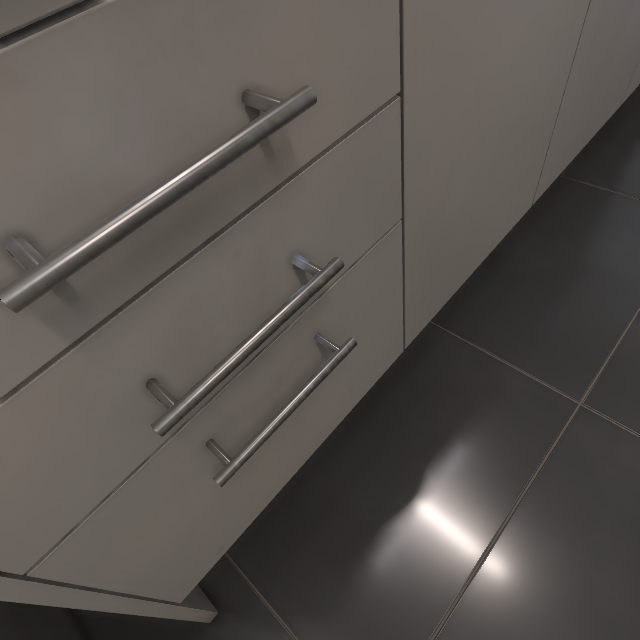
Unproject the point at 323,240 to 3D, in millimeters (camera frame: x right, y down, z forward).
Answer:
(3, -76, 409)

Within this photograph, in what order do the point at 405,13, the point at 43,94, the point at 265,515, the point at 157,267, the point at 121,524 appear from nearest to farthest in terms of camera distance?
1. the point at 43,94
2. the point at 157,267
3. the point at 405,13
4. the point at 121,524
5. the point at 265,515

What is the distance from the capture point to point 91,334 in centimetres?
27.4

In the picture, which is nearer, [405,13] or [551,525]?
[405,13]

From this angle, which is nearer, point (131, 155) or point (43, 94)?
point (43, 94)

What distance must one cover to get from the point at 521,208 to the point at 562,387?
13.88 inches

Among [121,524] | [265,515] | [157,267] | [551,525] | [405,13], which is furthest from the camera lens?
[265,515]

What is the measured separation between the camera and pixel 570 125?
2.684 feet

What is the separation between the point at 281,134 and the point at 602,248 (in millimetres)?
958

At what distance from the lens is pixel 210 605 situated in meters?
0.671

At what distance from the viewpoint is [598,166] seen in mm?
1154

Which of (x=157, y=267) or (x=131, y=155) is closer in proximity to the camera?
(x=131, y=155)

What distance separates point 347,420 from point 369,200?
0.511 m

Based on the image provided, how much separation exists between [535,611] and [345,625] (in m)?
0.275

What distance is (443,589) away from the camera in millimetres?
649

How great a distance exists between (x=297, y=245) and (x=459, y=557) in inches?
22.62

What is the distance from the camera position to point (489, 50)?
46.7 cm

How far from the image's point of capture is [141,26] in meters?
0.212

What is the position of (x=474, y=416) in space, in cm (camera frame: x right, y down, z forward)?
(28.8, 18.0, 80.0)

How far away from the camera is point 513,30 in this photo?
0.485 meters

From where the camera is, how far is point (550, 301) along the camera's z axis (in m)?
0.924

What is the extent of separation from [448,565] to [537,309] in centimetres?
54.4

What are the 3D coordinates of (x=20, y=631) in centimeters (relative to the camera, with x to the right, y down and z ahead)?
(-40.1, 41.7, 57.5)
